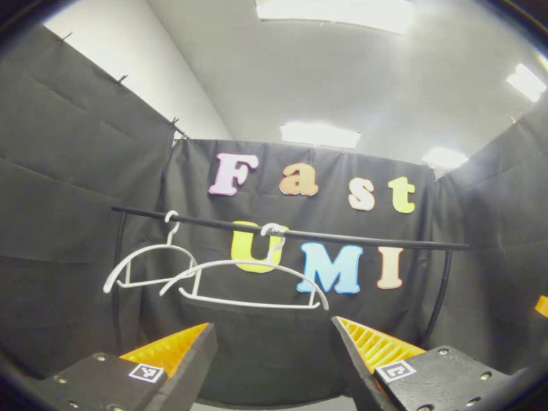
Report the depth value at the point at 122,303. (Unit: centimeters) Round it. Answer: Its depth is about 89 cm.
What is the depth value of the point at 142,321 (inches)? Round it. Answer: Close to 38 in.
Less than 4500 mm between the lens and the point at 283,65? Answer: Yes.
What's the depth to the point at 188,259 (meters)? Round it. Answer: Close to 1.18 m.
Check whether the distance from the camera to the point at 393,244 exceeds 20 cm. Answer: Yes.
